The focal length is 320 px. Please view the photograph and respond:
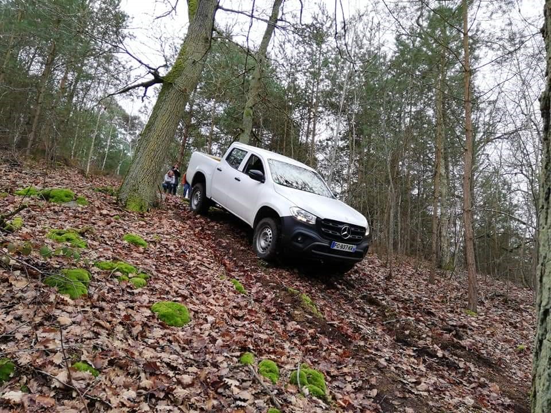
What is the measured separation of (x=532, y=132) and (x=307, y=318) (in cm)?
1089

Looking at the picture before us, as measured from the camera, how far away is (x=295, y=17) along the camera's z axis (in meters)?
5.39

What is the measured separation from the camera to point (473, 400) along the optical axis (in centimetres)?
384

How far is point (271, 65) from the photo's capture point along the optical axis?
1041 centimetres

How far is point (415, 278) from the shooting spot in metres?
10.2

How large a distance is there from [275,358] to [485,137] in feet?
41.5

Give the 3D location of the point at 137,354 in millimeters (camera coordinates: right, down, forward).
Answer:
(-1220, 1306, 2855)

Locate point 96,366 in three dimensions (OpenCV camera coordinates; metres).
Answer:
(-1.39, 1.25, 2.51)

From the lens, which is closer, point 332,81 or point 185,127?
point 332,81

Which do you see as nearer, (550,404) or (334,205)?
(550,404)

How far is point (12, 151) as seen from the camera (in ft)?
29.7

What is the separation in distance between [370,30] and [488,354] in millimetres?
11442

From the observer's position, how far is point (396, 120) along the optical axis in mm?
14008

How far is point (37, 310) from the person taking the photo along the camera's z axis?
2.89 m

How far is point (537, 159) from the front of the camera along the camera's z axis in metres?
9.49

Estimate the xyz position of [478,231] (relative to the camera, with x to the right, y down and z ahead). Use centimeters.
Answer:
(1225, 151, 1950)

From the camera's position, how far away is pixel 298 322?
4.71 meters

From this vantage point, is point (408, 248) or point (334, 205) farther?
point (408, 248)

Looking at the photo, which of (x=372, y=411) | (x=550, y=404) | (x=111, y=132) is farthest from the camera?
(x=111, y=132)

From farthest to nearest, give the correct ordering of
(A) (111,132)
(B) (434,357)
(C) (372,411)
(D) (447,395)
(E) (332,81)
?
(A) (111,132) → (E) (332,81) → (B) (434,357) → (D) (447,395) → (C) (372,411)

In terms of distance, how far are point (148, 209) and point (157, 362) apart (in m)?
5.42

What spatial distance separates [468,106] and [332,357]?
644cm

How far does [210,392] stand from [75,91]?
21032mm
